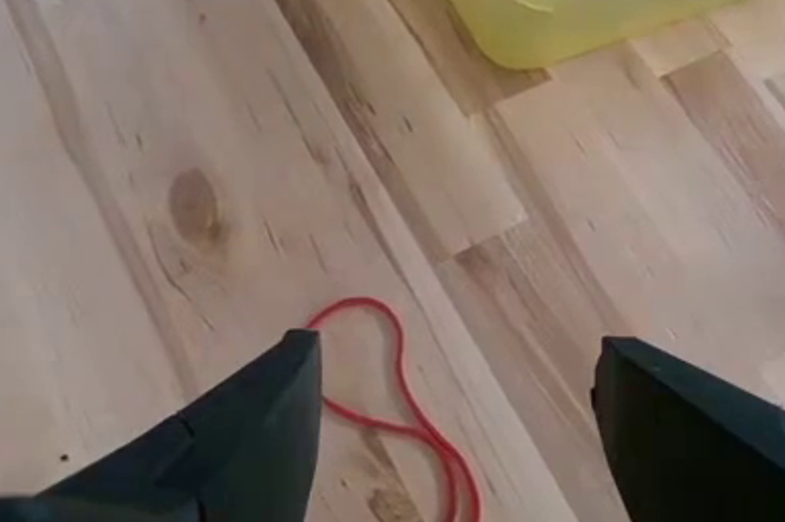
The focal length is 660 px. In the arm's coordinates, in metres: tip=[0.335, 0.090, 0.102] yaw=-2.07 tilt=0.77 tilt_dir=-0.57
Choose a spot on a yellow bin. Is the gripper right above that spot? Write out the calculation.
Yellow bin: at (543, 11)
Where the gripper would land: (414, 437)
Error right in the picture ≈ 0.042 m
Error up in the picture ≈ 0.139 m
Picture right, in the arm's axes = (cos(yaw), sin(yaw)) = (cos(-2.07), sin(-2.07)) = (-0.479, -0.878)
Picture up, in the arm's axes = (-sin(yaw), cos(yaw)) = (0.878, -0.479)
Move = error right * picture right + error up * picture up = 0.042 * (-0.479, -0.878) + 0.139 * (0.878, -0.479) = (0.102, -0.103) m
Goal = tip + move = (0.335, 0.090) + (0.102, -0.103) = (0.437, -0.013) m
Distance to move = sqrt(0.102^2 + (-0.103)^2) = 0.145 m
Lined up (within 0.02 m)? 0.145 >= 0.02, so no
